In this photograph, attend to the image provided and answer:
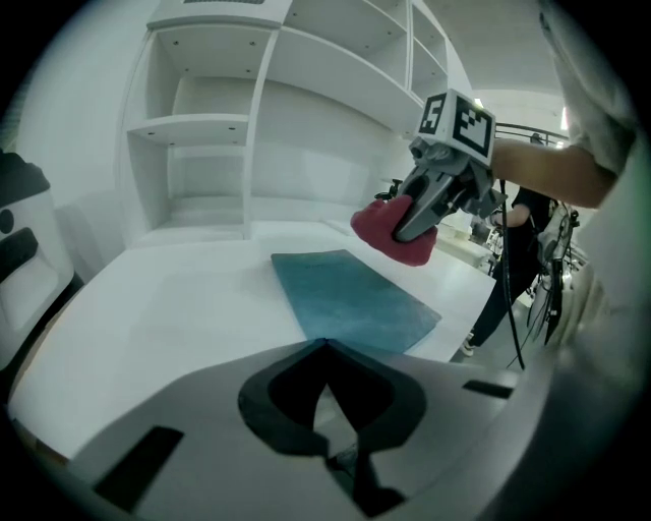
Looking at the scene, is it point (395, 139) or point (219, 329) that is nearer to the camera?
point (219, 329)

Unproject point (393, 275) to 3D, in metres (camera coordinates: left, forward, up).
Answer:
(-0.130, 0.268, -0.024)

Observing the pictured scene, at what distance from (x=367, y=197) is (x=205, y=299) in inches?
31.04

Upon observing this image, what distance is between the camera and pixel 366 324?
0.465 feet

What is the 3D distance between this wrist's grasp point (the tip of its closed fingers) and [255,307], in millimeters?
88

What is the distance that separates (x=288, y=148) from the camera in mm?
479

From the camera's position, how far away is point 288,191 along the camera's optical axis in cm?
55.8

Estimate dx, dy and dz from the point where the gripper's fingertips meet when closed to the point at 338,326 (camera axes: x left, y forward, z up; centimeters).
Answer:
(-0.6, 2.7, -0.6)

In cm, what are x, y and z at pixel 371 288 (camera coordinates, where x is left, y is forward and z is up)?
(-6.6, 20.1, -3.5)

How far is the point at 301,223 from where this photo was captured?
0.557 meters

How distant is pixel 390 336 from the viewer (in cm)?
13.0

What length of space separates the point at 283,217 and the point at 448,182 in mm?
530

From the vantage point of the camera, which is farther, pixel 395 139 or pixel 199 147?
pixel 395 139

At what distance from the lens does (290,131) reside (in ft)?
1.482

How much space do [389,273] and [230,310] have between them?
0.257m

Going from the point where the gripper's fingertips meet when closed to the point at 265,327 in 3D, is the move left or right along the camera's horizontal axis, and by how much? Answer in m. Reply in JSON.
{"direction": "left", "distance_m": 0.060}

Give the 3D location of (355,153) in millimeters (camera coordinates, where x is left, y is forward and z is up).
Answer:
(-146, 594, 491)

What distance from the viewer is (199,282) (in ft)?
0.549

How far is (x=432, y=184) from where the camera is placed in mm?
147

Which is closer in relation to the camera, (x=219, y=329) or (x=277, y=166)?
(x=219, y=329)

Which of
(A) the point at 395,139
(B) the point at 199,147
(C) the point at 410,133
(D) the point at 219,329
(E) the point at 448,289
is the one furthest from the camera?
(A) the point at 395,139

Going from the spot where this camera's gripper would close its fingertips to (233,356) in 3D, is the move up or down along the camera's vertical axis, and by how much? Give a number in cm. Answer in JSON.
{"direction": "down", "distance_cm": 2.0}

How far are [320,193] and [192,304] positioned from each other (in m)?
0.609

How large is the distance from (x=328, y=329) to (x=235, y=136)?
479mm

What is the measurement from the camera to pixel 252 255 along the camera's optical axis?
0.844ft

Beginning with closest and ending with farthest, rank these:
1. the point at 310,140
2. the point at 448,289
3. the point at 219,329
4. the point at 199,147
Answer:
the point at 219,329 < the point at 448,289 < the point at 199,147 < the point at 310,140

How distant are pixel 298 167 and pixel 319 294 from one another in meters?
0.545
